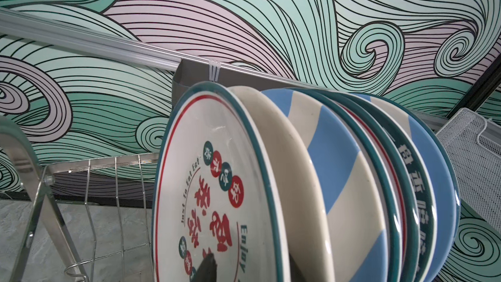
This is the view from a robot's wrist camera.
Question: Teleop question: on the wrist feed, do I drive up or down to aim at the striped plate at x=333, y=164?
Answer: up

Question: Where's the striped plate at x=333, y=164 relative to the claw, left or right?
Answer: right

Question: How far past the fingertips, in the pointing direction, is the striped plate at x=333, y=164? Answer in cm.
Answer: 3.8

